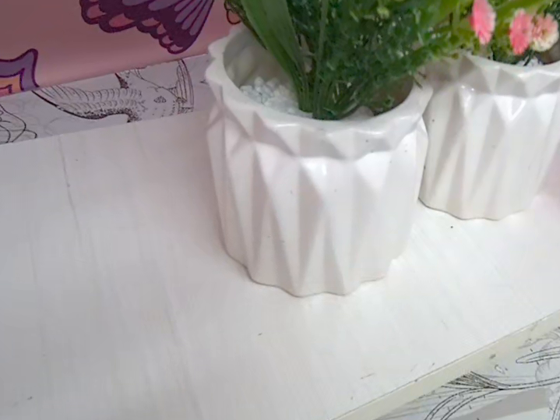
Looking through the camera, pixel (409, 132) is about 193 mm away.
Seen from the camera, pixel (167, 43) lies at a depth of 526 mm.
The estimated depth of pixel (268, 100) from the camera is 213 mm.
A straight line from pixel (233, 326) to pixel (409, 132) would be 101 mm long.
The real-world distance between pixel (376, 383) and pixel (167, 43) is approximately 404 mm.
